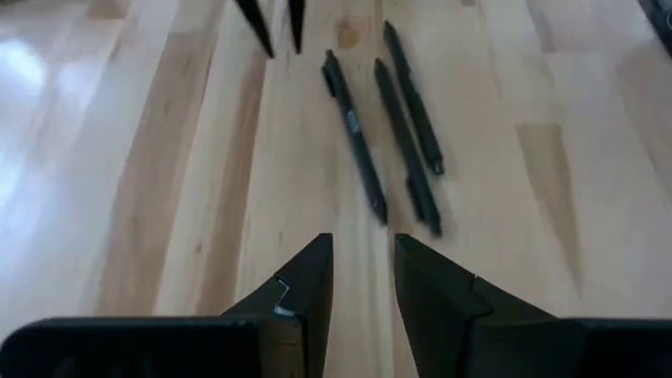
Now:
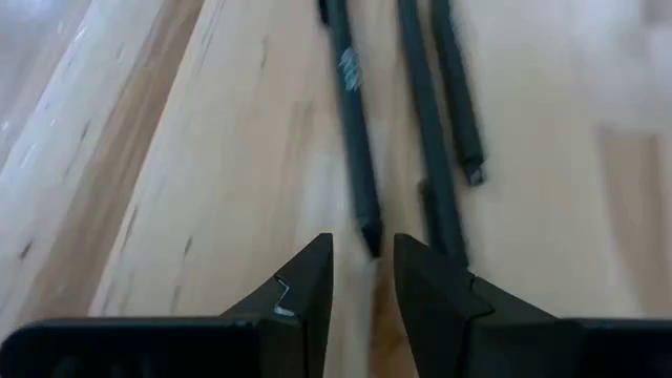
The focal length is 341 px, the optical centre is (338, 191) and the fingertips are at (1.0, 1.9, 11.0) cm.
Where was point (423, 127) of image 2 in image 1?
[402, 144]
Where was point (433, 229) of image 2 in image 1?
[416, 204]
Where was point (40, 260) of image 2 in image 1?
[206, 254]
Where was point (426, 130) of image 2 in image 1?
[404, 146]
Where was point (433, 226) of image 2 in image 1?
[416, 203]
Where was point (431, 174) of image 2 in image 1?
[410, 174]
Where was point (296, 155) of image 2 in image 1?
[331, 177]
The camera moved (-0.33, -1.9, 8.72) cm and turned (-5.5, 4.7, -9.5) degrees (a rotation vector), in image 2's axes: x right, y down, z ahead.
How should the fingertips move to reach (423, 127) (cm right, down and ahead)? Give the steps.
In image 1: (402, 144)
Lens distortion: small
With the camera's turn undone = (402, 144) rotated by (5.5, -4.7, 9.5) degrees = (384, 120)
Parallax in x = 384 - 423 = -39 px
Pixels from centre = 384 - 338 = 46 px
Depth = (focal length × move right - pixels from centre × move ahead) / parallax = (341 × (-0.33) - 46 × 8.72) / (-39) = (-112.53 - 401.12) / (-39) = -513.65 / (-39) = 13.2 cm
Right of the camera = (x - centre x) × depth / focal length = (423 - 338) × 13.2 / 341 = 3.3 cm
Down from the camera = (y - centre y) × depth / focal length = (127 - 191) × 13.2 / 341 = -2.5 cm
From the fingertips = (right, down, depth) - fingertips = (3.3, -2.5, 13.2) - (1.0, 1.9, 11.0) = (2.3, -4.4, 2.2) cm
Between the fingers? no
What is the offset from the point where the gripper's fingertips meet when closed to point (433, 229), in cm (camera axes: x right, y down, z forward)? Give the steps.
In image 1: (416, 204)
Lens distortion: small
With the camera's turn undone = (416, 204) rotated by (5.5, -4.7, 9.5) degrees = (387, 182)
Parallax in y = 182 - 229 = -47 px
Pixels from centre = 182 - 191 = -9 px
Depth = (focal length × move down - pixels from centre × move ahead) / parallax = (341 × (-1.9) - (-9) × 8.72) / (-47) = (-647.9 - (-78.48)) / (-47) = -569.42 / (-47) = 12.1 cm
Right of the camera = (x - centre x) × depth / focal length = (433 - 338) × 12.1 / 341 = 3.4 cm
Down from the camera = (y - centre y) × depth / focal length = (229 - 191) × 12.1 / 341 = 1.3 cm
From the fingertips = (right, down, depth) - fingertips = (3.4, 1.3, 12.1) - (1.0, 1.9, 11.0) = (2.4, -0.6, 1.1) cm
Between the fingers? maybe
